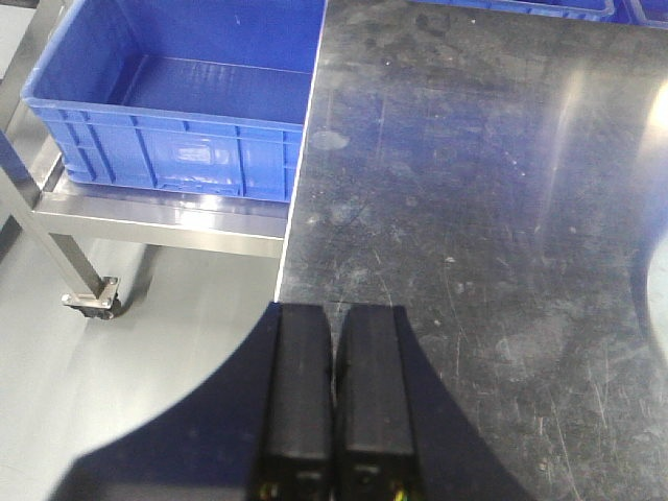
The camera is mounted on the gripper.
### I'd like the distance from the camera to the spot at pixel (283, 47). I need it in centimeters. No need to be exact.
Approx. 94 cm

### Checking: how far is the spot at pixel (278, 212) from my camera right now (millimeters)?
Approx. 788 mm

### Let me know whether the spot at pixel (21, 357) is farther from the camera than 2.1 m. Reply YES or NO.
NO

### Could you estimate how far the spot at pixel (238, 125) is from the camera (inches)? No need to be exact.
Approx. 26 in

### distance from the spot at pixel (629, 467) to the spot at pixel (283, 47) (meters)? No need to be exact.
Approx. 0.85 m

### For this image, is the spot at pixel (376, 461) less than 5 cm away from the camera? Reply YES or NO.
NO

